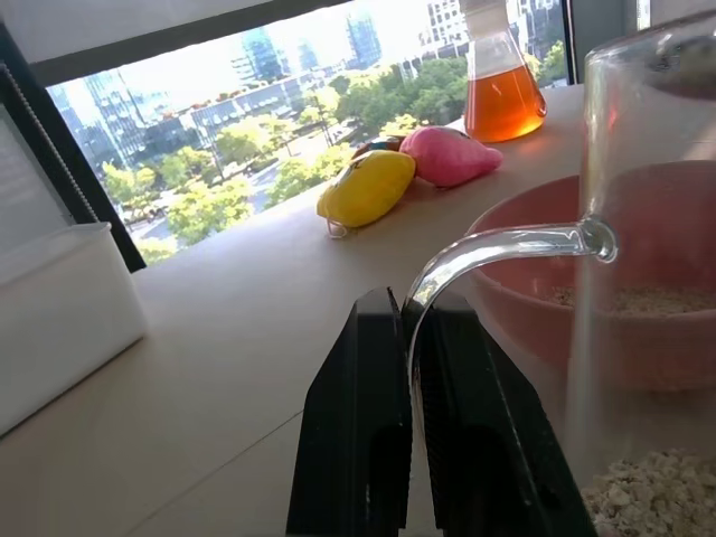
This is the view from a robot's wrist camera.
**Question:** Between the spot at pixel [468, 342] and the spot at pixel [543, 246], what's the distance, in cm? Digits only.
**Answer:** 2.7

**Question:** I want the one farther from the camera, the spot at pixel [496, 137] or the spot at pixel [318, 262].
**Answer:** spot at pixel [496, 137]

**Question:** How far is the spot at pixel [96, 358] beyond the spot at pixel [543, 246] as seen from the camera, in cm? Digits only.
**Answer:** 24.5

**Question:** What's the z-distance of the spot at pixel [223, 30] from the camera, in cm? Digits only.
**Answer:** 76.6

